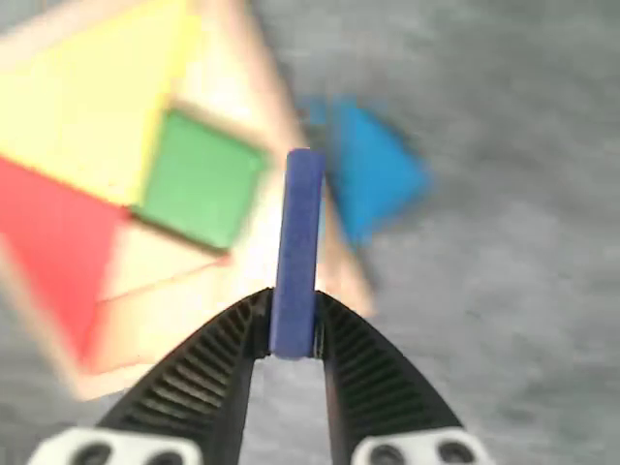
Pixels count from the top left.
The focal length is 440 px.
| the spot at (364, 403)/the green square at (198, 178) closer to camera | The spot at (364, 403). |
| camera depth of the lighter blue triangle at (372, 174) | 0.142 m. |
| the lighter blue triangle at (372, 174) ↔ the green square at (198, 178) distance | 0.057 m. |
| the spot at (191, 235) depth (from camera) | 0.150 m. |
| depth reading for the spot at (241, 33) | 0.134 m. |
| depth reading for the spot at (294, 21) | 0.134 m. |
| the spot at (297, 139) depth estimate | 0.142 m. |
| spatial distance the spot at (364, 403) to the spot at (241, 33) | 0.109 m. |
